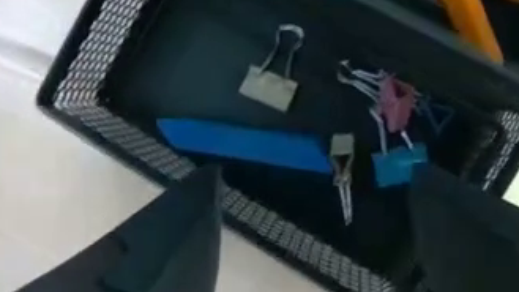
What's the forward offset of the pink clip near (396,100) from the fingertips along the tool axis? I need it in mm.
Approximately 41mm.
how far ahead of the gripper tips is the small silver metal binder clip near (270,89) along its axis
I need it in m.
0.047m ahead.
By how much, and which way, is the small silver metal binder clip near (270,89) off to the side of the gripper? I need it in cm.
1.3cm left, roughly.
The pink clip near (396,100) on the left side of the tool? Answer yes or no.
No
